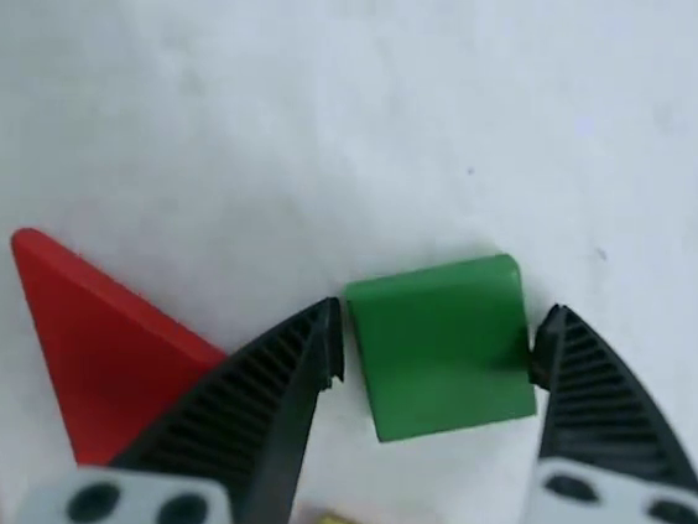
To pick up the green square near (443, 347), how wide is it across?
3.5 centimeters
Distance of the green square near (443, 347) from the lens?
11.6 centimeters
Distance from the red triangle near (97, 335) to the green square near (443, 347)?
7.1 centimeters
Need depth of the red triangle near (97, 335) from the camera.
11.5 centimeters
